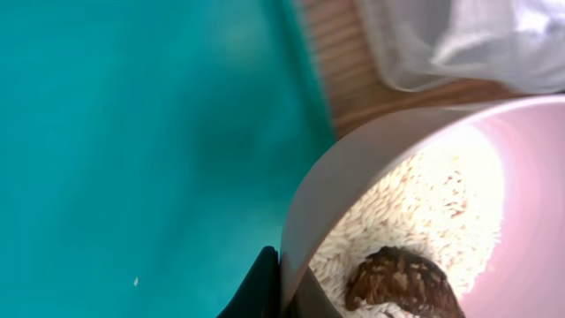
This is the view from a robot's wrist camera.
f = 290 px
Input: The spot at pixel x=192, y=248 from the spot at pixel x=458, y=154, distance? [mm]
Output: Around 193 millimeters.
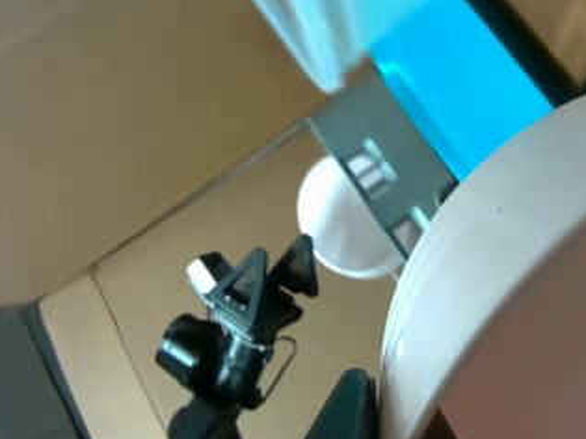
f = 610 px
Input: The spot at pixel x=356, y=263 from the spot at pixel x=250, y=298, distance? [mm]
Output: Around 195 millimeters.
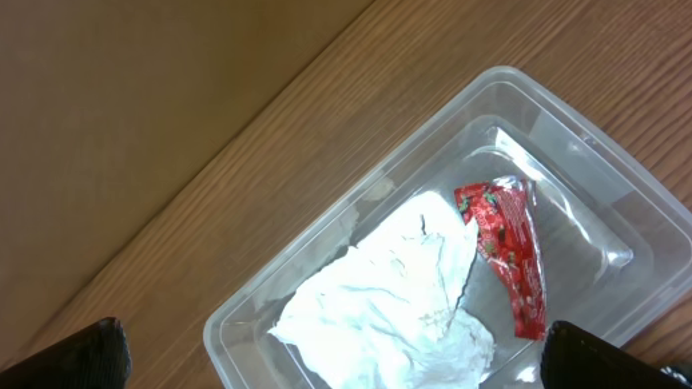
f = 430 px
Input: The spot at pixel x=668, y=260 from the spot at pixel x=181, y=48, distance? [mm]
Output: Around 389 millimeters.
